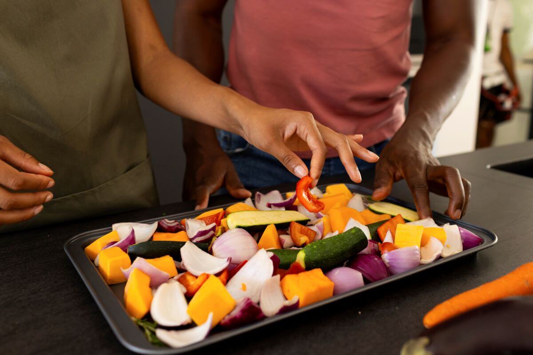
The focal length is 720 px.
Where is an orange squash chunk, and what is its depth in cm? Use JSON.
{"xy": [137, 294], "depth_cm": 67.4}
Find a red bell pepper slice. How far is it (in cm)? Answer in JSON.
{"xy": [308, 195], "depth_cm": 81.5}
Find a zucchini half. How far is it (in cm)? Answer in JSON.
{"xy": [264, 219], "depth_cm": 84.2}
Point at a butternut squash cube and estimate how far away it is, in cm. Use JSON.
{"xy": [210, 301], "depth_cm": 65.4}
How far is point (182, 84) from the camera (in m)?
1.02
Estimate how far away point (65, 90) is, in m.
0.97
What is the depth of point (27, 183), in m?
0.75
